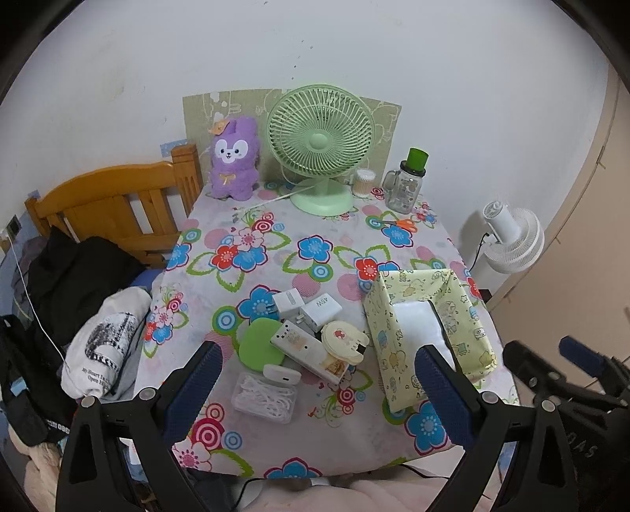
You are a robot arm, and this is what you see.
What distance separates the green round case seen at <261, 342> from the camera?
The depth of the green round case seen at <261, 342> is 369 millimeters.
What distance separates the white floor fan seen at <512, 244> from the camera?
The depth of the white floor fan seen at <512, 244> is 679 millimeters.
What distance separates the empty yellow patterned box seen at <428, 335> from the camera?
The depth of the empty yellow patterned box seen at <428, 335> is 402 millimeters.
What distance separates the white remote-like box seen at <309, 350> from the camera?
The depth of the white remote-like box seen at <309, 350> is 353 millimeters.
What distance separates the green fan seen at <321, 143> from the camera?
The depth of the green fan seen at <321, 143> is 412 millimeters.
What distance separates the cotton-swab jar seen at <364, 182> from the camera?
The depth of the cotton-swab jar seen at <364, 182> is 643 millimeters.
